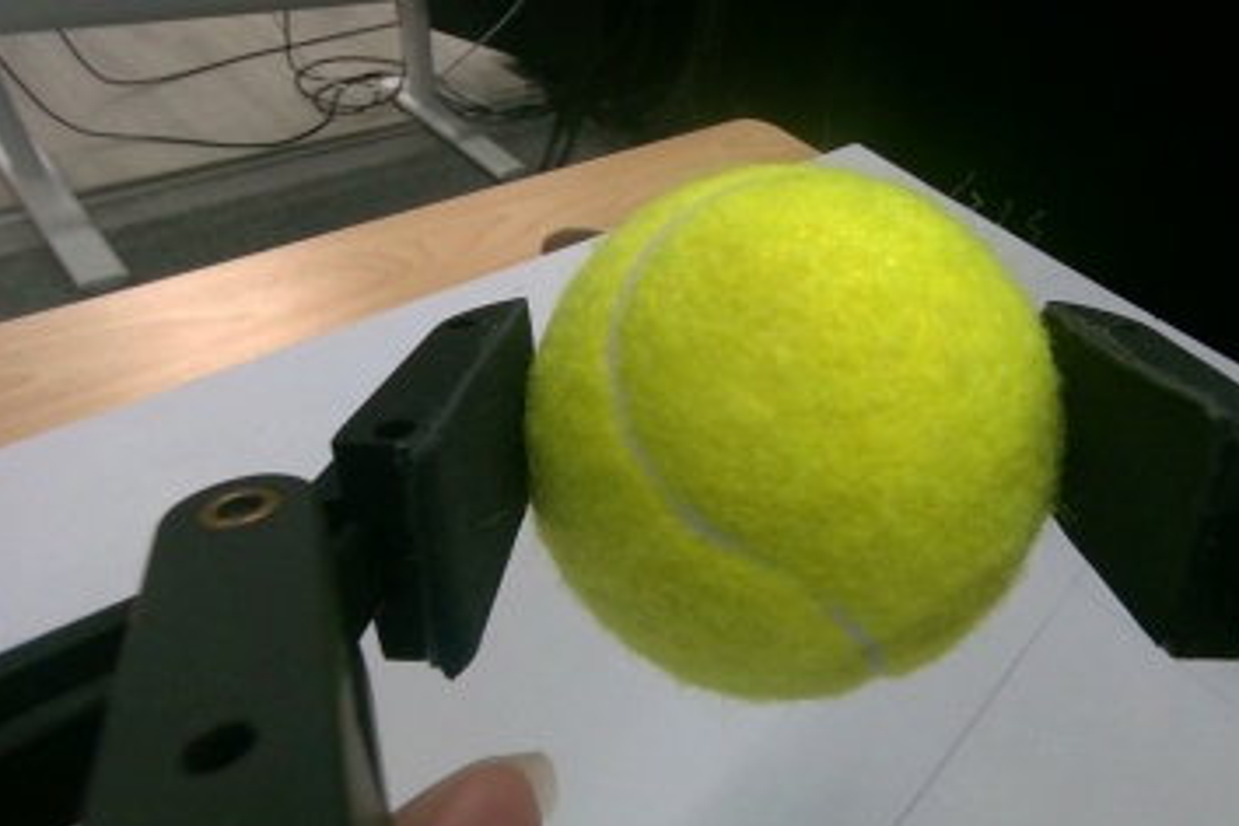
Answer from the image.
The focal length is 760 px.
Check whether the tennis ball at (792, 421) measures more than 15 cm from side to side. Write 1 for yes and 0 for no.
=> 0
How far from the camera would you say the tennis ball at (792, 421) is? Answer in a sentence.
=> The range from the camera to the tennis ball at (792, 421) is 8.4 cm.
